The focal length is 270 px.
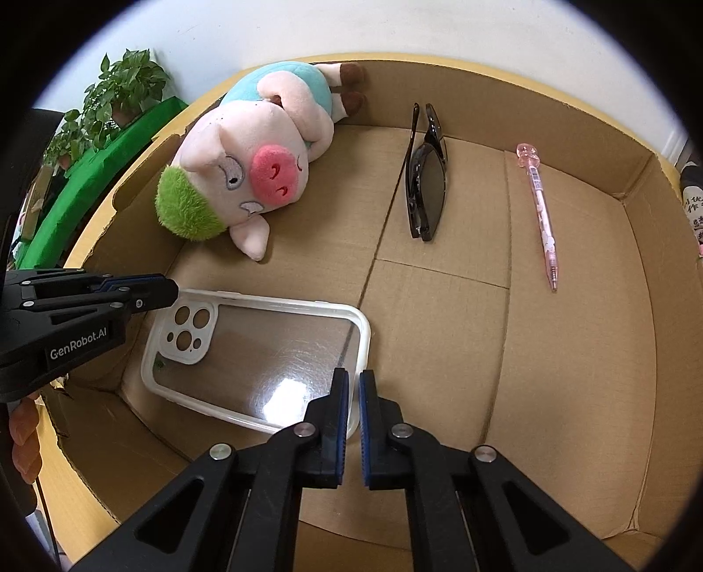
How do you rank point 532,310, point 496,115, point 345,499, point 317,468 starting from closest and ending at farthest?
point 317,468 → point 345,499 → point 532,310 → point 496,115

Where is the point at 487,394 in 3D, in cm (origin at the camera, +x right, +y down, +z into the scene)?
(7.4, 4.9, 13.0)

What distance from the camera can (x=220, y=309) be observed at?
16.9 centimetres

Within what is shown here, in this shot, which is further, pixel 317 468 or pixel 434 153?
pixel 434 153

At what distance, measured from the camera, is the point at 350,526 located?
10.8cm

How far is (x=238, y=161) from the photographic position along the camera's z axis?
0.132 meters

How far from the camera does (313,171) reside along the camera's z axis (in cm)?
21.4

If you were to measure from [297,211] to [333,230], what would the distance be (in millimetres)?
37

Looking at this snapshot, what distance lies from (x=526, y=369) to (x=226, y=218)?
21.1 centimetres

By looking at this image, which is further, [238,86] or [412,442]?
[238,86]

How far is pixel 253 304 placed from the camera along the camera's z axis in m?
0.165

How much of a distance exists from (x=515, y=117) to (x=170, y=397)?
36.3 centimetres

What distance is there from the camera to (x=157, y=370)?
0.156m

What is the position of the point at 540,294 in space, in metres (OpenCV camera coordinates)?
(0.124, -0.007, 0.148)

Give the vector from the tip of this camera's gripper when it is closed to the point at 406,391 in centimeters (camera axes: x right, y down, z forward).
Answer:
(2.7, 0.9, 0.8)

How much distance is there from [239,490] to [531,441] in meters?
0.146

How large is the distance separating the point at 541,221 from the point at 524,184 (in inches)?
2.05

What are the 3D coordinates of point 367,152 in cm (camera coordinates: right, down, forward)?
(1.3, -13.9, 21.9)

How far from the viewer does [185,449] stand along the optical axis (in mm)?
132

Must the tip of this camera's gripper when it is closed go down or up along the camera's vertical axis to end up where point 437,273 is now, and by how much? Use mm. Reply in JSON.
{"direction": "up", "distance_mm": 56}

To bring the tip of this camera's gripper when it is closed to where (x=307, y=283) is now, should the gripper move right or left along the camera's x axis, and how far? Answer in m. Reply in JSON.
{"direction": "left", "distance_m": 0.030}

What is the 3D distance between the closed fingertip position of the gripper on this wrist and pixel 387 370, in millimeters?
22

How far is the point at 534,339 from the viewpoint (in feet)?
0.450

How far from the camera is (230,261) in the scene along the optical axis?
18.5 cm

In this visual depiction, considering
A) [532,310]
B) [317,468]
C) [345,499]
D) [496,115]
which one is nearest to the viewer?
[317,468]

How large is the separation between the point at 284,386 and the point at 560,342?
172mm
